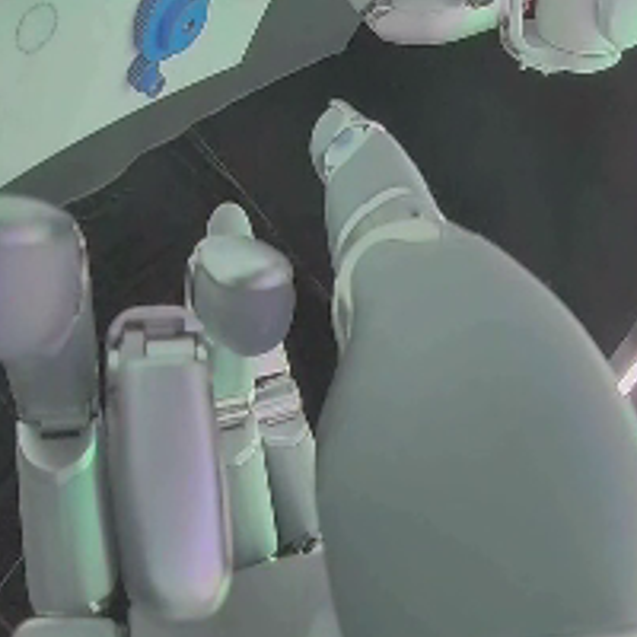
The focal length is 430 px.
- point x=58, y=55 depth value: 19.3 cm.
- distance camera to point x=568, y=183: 99.7 cm.
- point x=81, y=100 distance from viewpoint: 23.7 cm.
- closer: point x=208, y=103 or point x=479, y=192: Point x=208, y=103.
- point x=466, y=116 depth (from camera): 97.3 cm.
